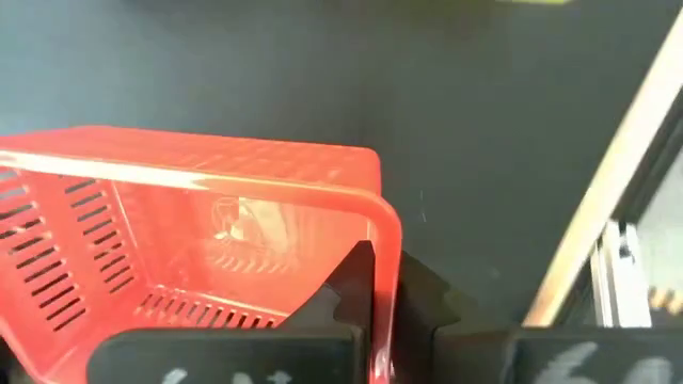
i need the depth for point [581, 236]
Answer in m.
About 0.247 m from the camera.

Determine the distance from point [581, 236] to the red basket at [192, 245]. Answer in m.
0.257 m or so.

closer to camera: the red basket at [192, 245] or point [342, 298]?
The closer one is point [342, 298].

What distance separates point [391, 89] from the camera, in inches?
That's 8.5 in.

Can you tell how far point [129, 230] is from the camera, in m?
Close to 0.170 m.

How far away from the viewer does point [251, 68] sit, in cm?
It's 21.4 cm away.

